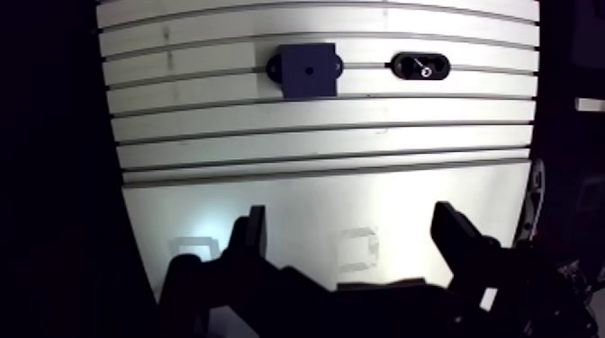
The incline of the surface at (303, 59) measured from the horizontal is 1 degree.
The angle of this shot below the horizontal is 71 degrees.
